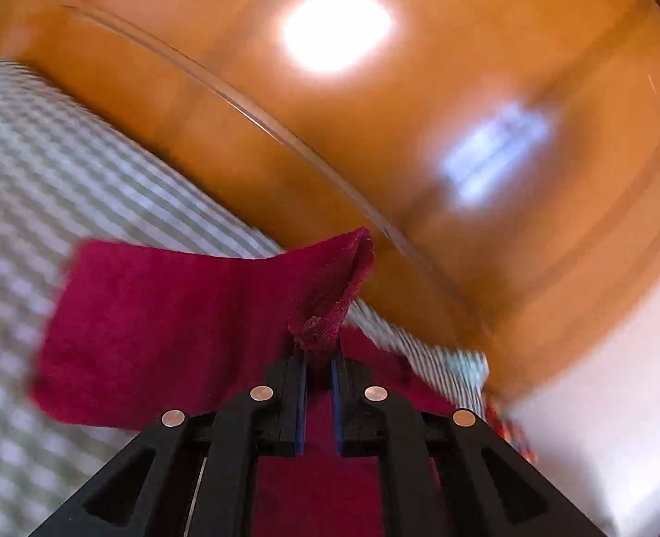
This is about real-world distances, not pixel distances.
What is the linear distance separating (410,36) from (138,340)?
47.2 cm

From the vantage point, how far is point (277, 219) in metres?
0.463

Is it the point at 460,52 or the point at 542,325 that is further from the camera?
the point at 542,325

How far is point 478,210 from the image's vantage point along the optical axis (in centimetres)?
46.7

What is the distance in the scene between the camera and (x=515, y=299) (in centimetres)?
61.1

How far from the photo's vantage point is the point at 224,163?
0.397m

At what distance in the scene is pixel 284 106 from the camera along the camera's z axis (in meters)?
0.354

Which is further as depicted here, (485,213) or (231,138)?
(485,213)

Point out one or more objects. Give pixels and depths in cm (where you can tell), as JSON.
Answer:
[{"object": "white wall", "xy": [595, 399]}, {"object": "crimson garment", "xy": [170, 325], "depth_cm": 20.6}, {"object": "sheet", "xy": [40, 182]}]

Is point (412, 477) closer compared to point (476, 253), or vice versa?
point (412, 477)

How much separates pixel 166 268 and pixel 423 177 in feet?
1.271

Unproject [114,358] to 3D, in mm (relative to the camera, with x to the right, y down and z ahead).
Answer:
(-154, 65, 157)

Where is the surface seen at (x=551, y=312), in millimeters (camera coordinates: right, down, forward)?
(655, 129, 656)

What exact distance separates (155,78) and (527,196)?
671 millimetres

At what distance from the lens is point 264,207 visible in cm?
44.8

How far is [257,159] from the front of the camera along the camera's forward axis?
0.399 meters

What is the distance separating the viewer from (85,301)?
162mm

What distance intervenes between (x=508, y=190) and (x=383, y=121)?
0.268 metres
